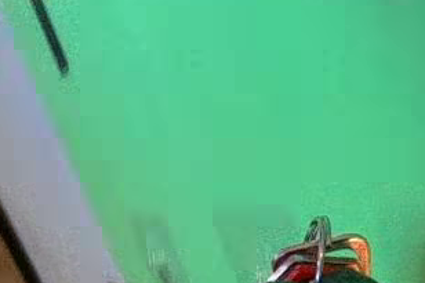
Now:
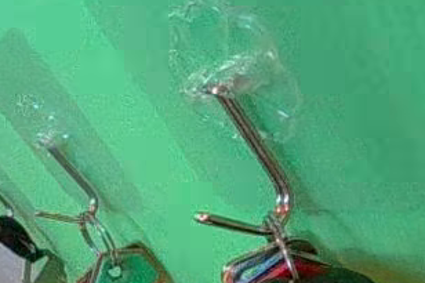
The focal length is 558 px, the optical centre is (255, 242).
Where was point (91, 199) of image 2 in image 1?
out of view
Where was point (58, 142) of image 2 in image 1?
hidden
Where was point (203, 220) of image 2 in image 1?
out of view
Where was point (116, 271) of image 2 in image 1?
out of view
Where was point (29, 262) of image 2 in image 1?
out of view
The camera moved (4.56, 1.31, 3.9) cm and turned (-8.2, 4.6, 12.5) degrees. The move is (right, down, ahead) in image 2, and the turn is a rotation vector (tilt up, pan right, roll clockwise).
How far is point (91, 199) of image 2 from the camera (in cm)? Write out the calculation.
Same point in image 1: out of view, so can't triangulate
Estimated depth ≈ 16.8 cm
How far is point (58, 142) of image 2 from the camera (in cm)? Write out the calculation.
Same point in image 1: hidden, so can't triangulate
Estimated depth ≈ 15.8 cm
